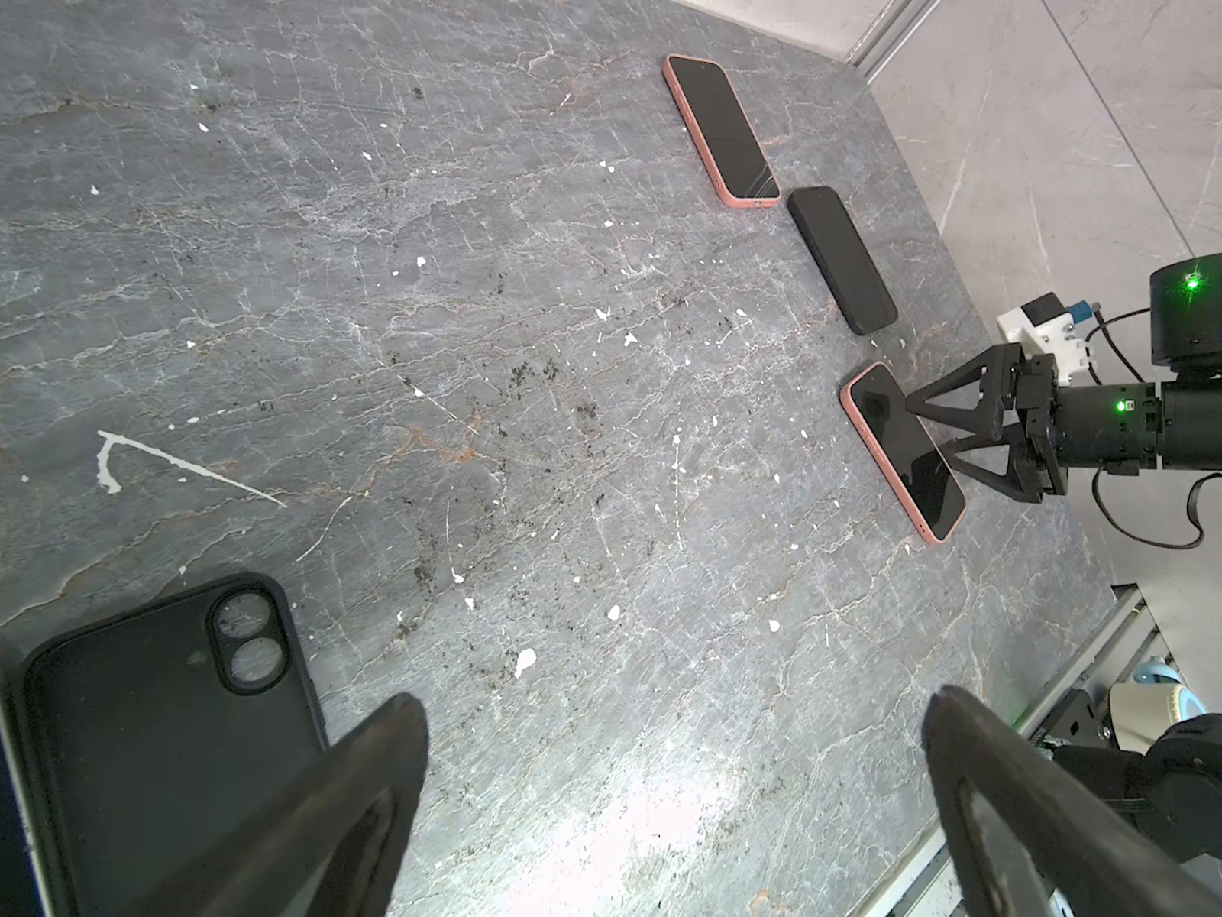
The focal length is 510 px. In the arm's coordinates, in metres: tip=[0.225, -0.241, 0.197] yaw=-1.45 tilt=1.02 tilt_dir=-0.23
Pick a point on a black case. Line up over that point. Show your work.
Black case: at (157, 753)
Spot straight below the gripper: (487, 720)
Error right in the picture ≈ -0.113 m
Error up in the picture ≈ -0.008 m
Picture right, in the arm's axes = (cos(yaw), sin(yaw)) = (cos(-1.45), sin(-1.45)) = (0.121, -0.993)
Picture up, in the arm's axes = (-sin(yaw), cos(yaw)) = (0.993, 0.121)
Move = error right × picture right + error up × picture up = -0.113 × (0.121, -0.993) + (-0.008) × (0.993, 0.121) = (-0.022, 0.111) m
New position = tip + move = (0.225, -0.241) + (-0.022, 0.111) = (0.203, -0.130) m
Length of the move = √((-0.022)² + 0.111²) = 0.113 m
Lined up before moving (within 0.02 m)? 0.113 ≥ 0.02, so no
